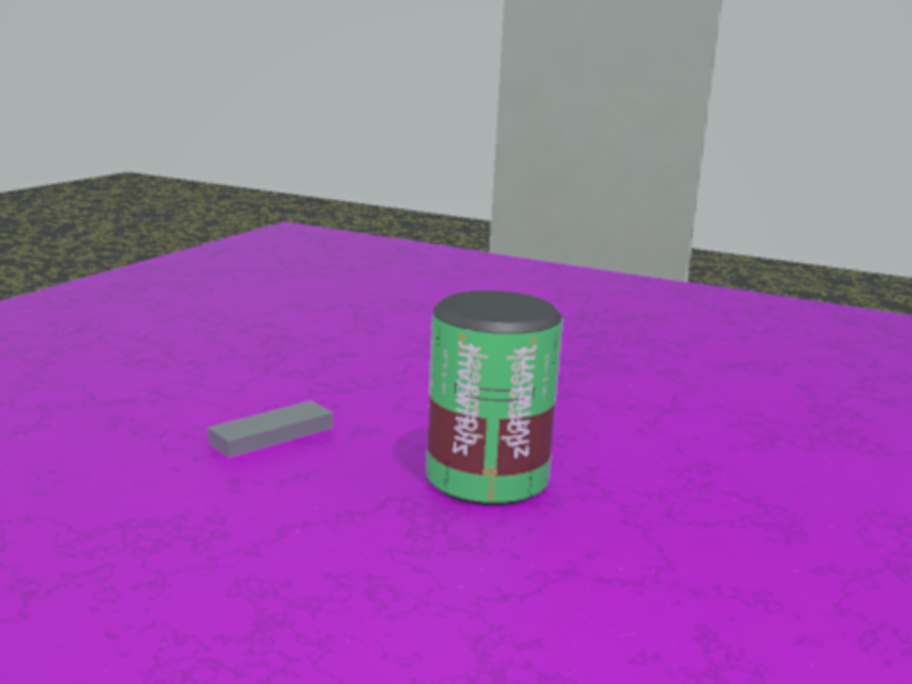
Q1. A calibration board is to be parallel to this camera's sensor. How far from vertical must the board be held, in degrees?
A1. Around 18°

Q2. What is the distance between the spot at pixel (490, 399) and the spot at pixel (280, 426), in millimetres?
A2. Around 161 millimetres

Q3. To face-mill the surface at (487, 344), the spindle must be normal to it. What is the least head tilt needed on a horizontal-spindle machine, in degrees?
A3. Around 0°

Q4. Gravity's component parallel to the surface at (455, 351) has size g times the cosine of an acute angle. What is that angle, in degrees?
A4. Around 0°

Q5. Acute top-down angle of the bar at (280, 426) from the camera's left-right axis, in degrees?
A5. Around 42°

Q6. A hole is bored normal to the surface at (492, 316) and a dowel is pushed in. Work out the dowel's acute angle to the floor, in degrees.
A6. Around 88°

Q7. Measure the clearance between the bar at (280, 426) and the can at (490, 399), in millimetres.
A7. Around 85 millimetres

